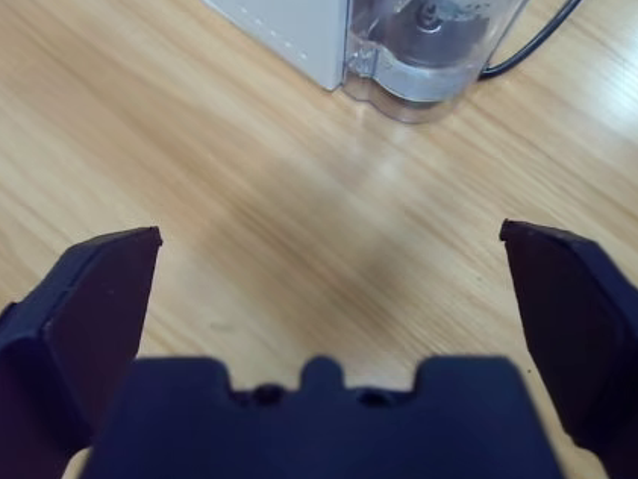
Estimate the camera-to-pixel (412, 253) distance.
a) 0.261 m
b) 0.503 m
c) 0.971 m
a) 0.261 m
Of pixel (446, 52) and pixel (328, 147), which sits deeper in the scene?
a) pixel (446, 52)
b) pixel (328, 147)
b) pixel (328, 147)
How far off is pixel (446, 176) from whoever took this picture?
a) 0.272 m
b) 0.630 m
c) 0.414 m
a) 0.272 m
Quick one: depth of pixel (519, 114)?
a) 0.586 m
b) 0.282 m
b) 0.282 m
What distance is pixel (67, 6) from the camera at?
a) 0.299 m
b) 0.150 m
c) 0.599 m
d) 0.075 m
a) 0.299 m
